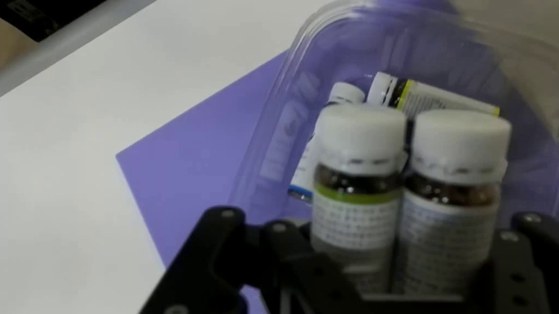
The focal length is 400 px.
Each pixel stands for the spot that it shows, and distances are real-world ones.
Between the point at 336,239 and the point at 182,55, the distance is 9.4 in.
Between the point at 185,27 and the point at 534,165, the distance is 10.4 in.
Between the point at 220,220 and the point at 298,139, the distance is 6.3 in.
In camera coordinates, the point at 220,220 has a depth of 5.0 in.
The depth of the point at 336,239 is 4.5 in.
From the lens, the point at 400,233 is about 4.6 in away.
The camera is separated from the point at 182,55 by 12.2 in.
